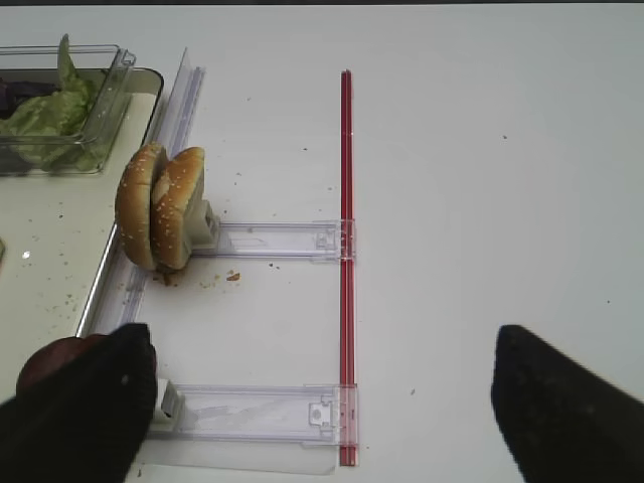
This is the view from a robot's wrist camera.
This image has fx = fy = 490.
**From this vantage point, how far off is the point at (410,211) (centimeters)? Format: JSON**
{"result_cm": 43}

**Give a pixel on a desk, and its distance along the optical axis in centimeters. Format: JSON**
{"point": [483, 181], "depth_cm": 45}

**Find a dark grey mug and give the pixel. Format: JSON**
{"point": null}

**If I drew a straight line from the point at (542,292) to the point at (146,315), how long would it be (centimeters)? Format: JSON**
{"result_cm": 30}

